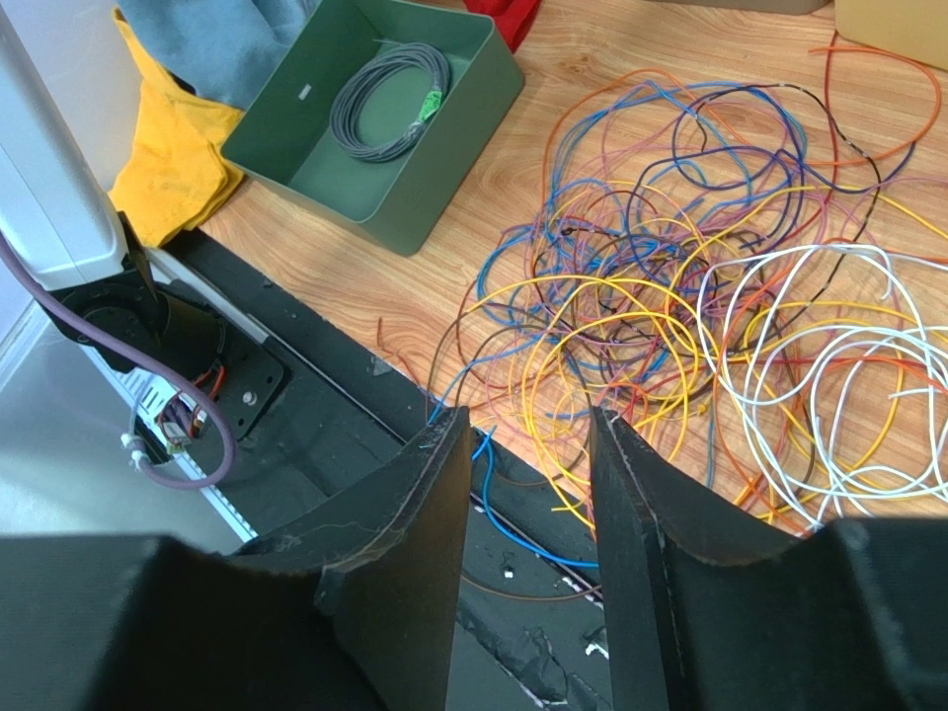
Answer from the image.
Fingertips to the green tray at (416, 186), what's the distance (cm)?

35.1 centimeters.

